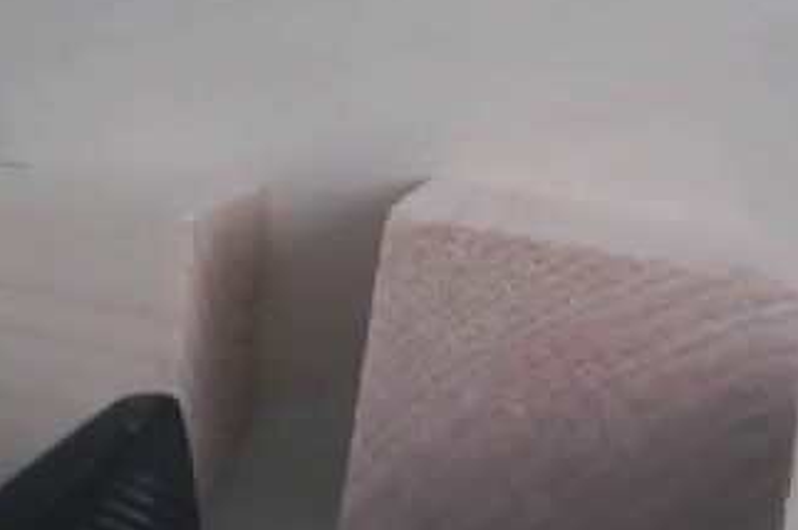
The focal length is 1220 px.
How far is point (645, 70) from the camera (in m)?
0.184
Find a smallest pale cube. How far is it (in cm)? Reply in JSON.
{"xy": [28, 298], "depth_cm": 14.8}
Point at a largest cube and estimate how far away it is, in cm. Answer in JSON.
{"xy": [573, 451], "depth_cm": 13.6}
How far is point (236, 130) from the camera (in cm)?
18.6
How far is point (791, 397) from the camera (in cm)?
13.7
